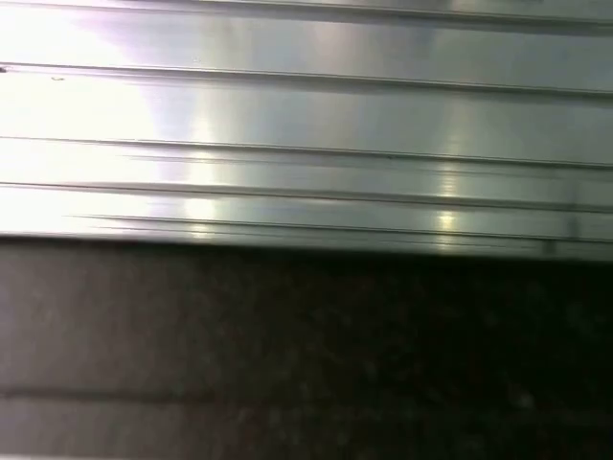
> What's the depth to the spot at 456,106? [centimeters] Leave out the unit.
20.6
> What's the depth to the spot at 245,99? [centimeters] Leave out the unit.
20.6
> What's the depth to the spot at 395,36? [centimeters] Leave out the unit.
20.5
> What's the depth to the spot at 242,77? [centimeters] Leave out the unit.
20.6
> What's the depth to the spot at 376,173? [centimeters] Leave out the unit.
21.1
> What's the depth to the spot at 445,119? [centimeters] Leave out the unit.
20.7
